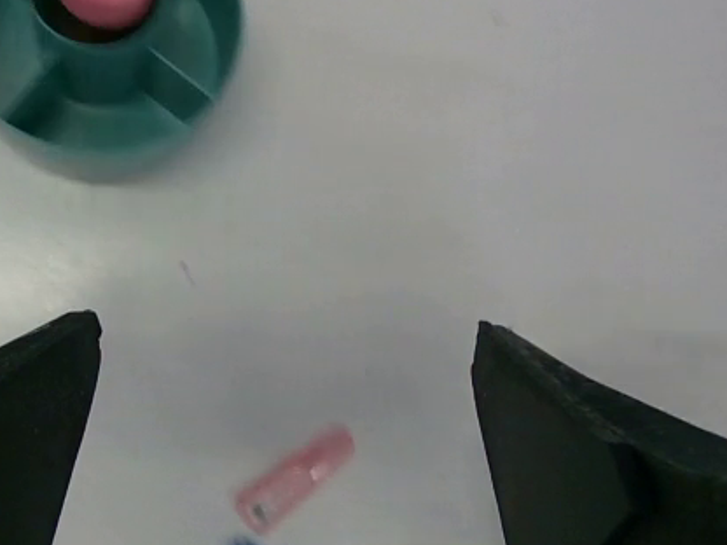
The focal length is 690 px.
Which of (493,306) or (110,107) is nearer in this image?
(110,107)

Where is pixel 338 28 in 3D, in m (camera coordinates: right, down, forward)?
(-0.018, -0.170, 0.473)

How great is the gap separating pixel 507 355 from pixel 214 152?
1.141 feet

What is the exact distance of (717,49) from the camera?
0.60 metres

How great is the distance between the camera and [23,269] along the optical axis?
390mm

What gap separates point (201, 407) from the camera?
0.42 m

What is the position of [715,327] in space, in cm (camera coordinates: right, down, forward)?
(28.5, 4.4, 58.0)

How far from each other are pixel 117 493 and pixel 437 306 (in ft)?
0.80

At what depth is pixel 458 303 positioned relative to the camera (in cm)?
49.4

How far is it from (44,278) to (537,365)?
355 mm

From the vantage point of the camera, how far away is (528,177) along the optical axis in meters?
0.52

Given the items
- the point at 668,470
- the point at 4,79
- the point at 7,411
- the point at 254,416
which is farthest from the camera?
the point at 254,416

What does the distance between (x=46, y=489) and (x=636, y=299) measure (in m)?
0.51

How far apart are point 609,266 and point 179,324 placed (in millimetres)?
329

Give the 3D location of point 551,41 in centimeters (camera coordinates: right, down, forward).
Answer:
(14.5, -17.9, 53.8)

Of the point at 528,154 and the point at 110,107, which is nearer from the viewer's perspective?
the point at 110,107

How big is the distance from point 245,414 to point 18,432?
1.100 ft

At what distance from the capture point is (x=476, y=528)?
1.608 feet

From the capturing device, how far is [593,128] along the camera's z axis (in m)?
0.55

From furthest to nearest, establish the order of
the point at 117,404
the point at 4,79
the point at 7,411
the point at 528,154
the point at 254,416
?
1. the point at 528,154
2. the point at 254,416
3. the point at 117,404
4. the point at 4,79
5. the point at 7,411

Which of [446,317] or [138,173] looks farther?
[446,317]

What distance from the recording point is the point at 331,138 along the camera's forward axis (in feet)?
1.53

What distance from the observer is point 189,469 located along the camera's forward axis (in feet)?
1.38
